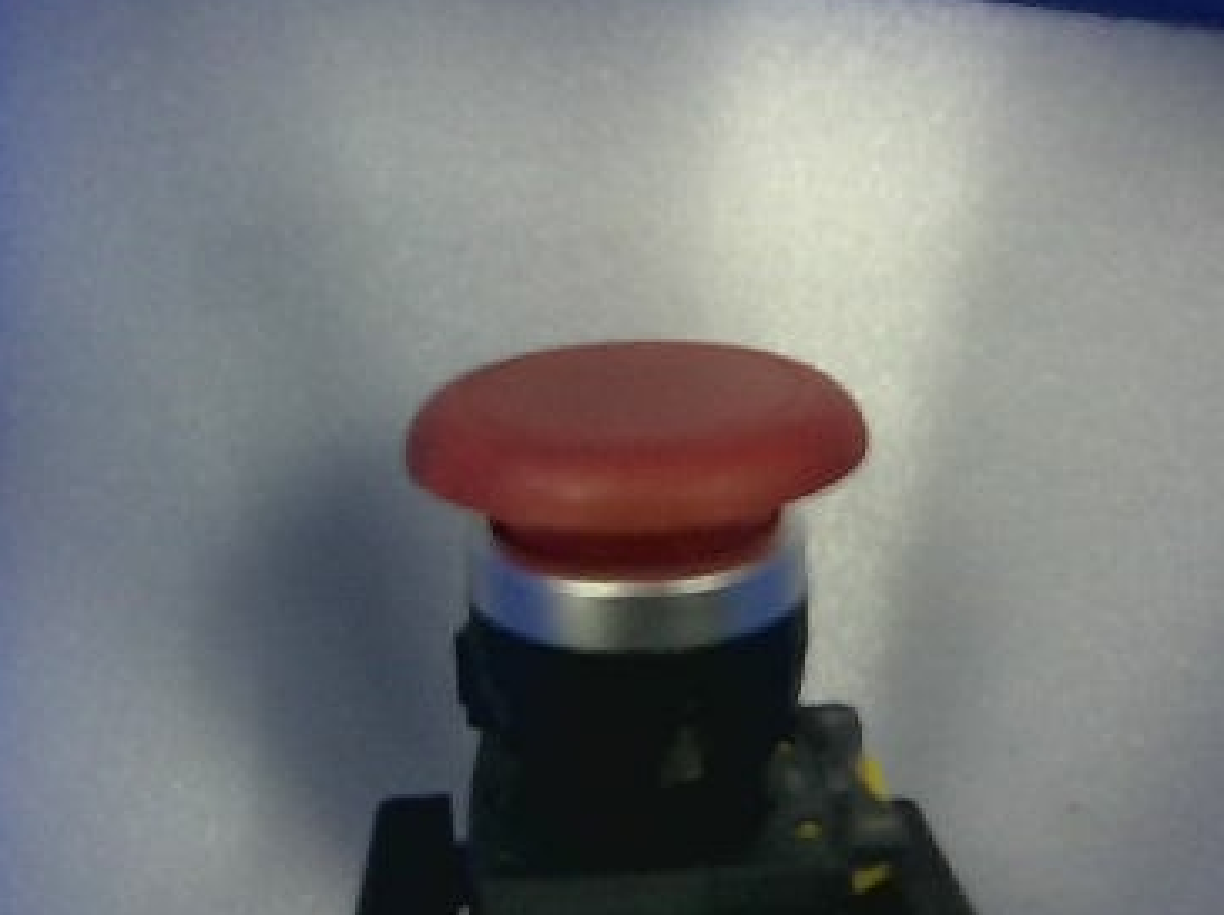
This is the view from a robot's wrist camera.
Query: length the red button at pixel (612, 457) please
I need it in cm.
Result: ~4.0 cm
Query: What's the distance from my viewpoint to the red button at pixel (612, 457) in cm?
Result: ~13.1 cm
